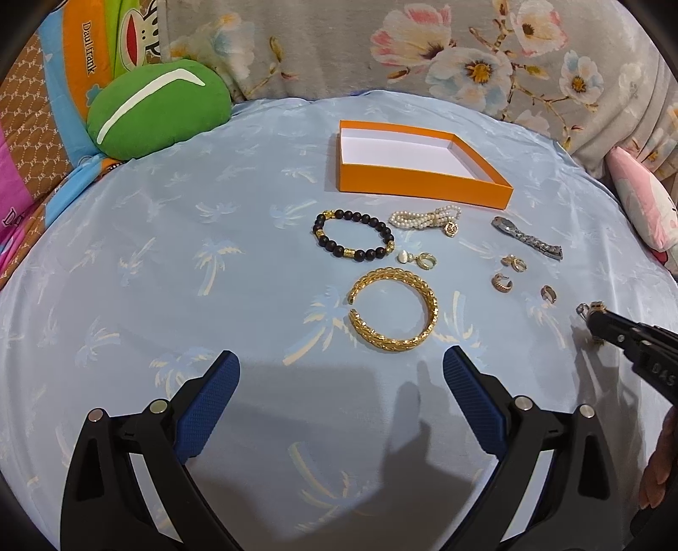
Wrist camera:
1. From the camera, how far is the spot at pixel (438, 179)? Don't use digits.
twenty-five centimetres
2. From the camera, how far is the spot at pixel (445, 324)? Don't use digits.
sixteen centimetres
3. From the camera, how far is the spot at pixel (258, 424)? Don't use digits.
eleven centimetres
